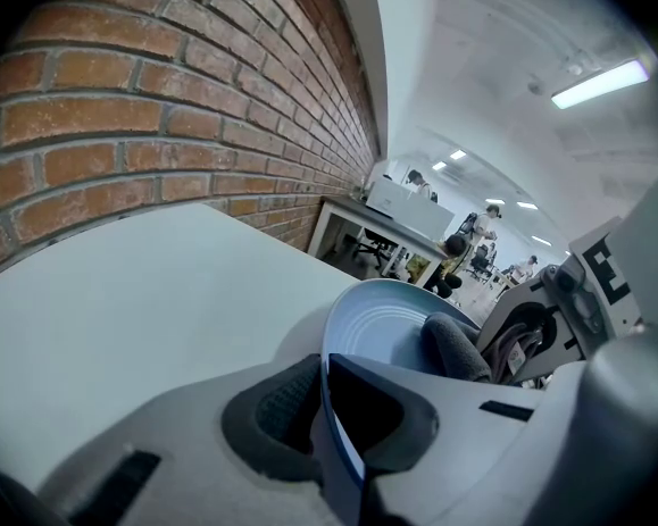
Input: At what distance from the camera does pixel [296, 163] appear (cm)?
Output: 57.3 cm
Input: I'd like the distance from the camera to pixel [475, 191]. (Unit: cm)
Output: 335.1 cm
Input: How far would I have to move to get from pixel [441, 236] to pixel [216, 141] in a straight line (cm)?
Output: 138.9 cm
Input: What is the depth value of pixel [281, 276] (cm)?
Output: 20.2 cm
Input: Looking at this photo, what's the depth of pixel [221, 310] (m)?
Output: 0.132 m
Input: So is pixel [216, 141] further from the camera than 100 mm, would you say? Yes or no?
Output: yes
